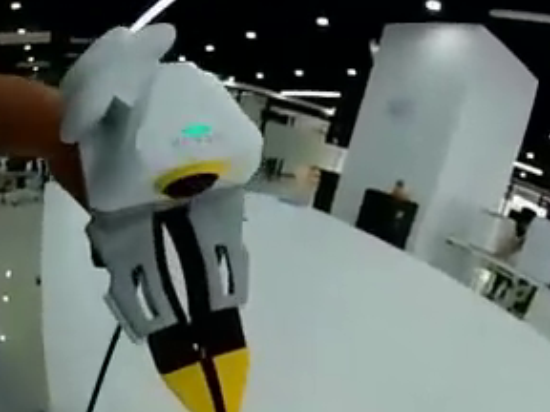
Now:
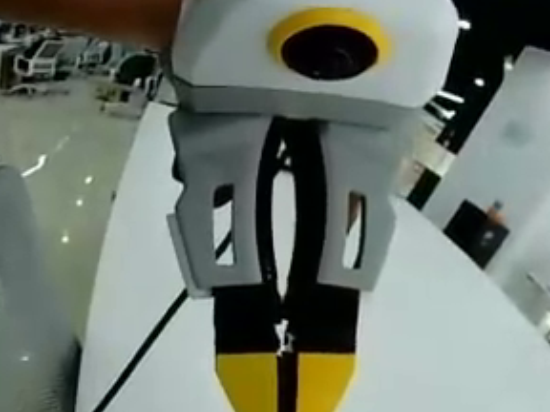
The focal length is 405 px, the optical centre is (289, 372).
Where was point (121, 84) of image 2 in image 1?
[14, 172]
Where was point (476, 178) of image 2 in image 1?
[372, 165]
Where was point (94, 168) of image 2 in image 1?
[11, 261]
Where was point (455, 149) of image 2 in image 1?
[345, 144]
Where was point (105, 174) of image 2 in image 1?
[24, 264]
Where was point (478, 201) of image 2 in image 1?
[380, 186]
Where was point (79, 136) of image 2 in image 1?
out of view
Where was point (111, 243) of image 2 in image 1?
[49, 322]
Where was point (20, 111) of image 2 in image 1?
out of view
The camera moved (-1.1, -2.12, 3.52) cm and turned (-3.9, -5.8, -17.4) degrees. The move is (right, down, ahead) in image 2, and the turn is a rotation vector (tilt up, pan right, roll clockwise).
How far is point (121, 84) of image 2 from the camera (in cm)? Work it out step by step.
Same point in image 1: (14, 172)
Lens distortion: too large to triangulate
Depth ≈ 371.1 cm
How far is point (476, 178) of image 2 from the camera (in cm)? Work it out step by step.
Same point in image 1: (372, 165)
Lens distortion: too large to triangulate
Depth ≈ 250.0 cm
